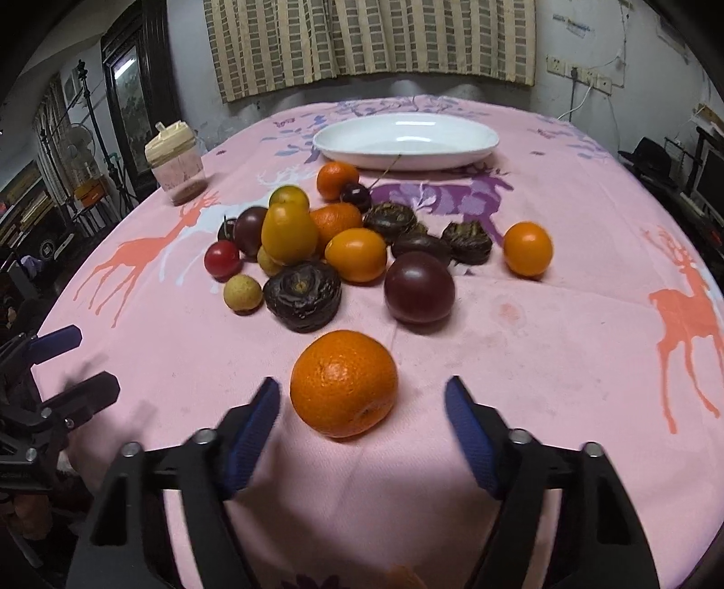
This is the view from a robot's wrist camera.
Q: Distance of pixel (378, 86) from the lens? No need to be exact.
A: Roughly 92 cm.
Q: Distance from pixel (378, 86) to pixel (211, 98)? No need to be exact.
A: Straight line: 93 cm.
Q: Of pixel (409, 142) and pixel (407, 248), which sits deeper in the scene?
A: Pixel (409, 142) is deeper.
